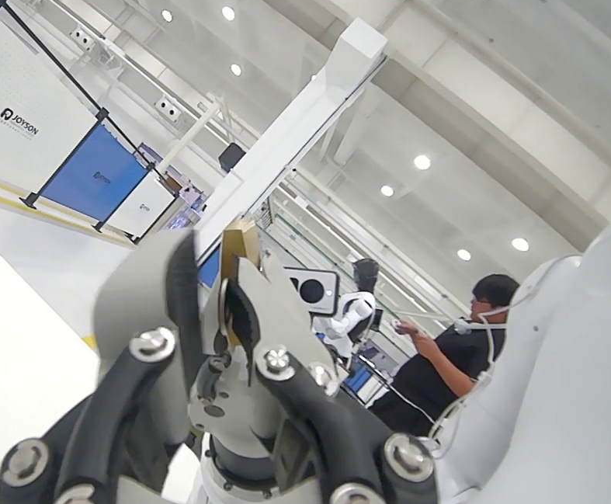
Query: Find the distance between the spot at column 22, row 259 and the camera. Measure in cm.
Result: Around 207.5 centimetres.
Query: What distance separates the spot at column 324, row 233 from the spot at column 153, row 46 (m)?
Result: Around 4.490 metres.
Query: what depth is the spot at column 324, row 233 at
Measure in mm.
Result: Around 6846 millimetres.
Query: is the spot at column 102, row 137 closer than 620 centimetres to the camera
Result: Yep.
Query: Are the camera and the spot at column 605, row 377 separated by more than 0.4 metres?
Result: Nope.
